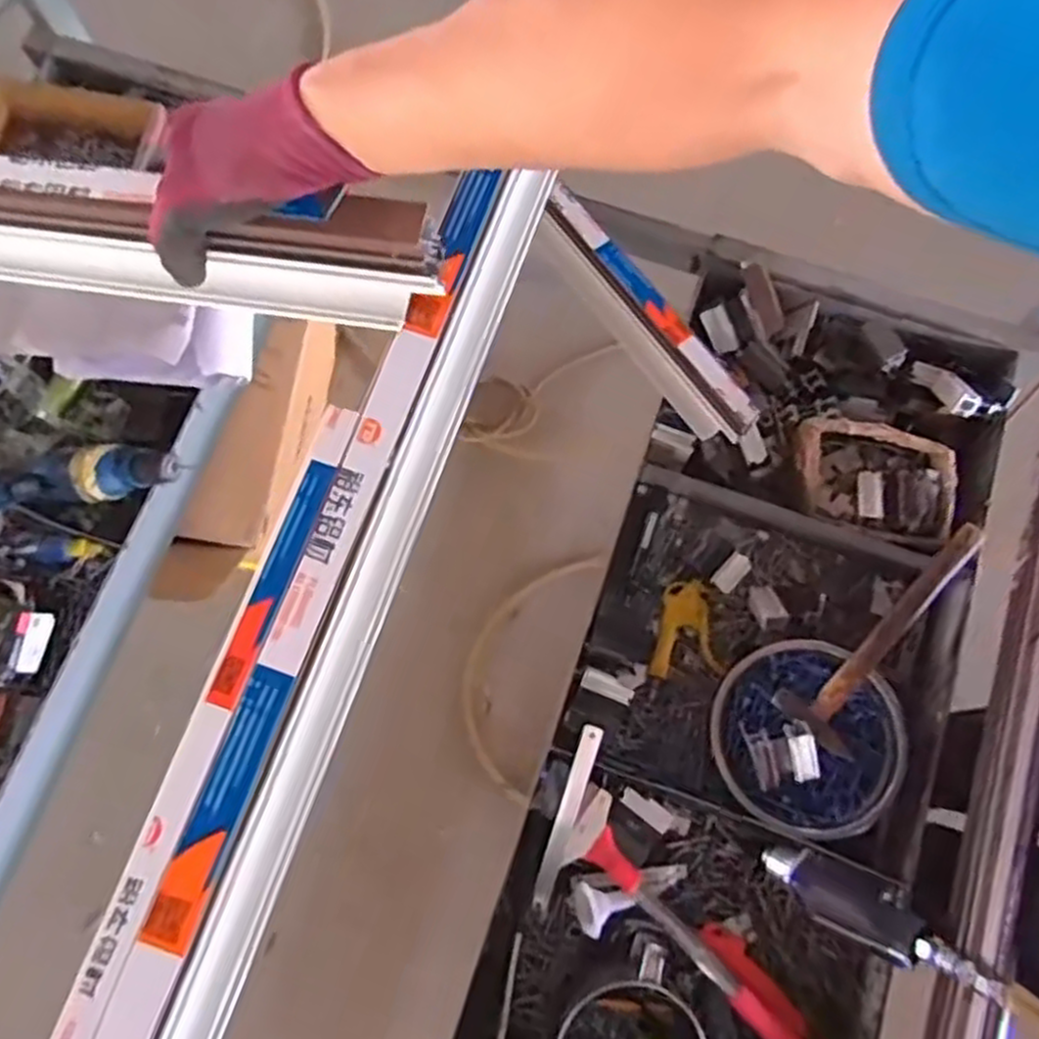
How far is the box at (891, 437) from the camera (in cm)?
92.4
